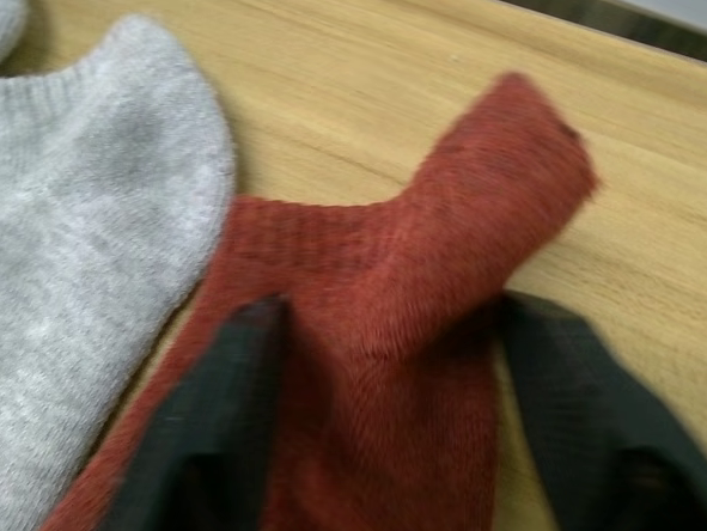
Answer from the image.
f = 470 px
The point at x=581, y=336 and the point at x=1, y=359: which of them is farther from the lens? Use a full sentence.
As for the point at x=581, y=336 and the point at x=1, y=359, the farther away is the point at x=1, y=359.
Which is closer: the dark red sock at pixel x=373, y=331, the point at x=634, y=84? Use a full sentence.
Of the dark red sock at pixel x=373, y=331 and the point at x=634, y=84, the camera is closer to the dark red sock at pixel x=373, y=331.
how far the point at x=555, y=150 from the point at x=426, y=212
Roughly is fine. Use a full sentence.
Measured in 3D, the distance from the point at x=555, y=150 to the point at x=426, y=212 is 24 mm.
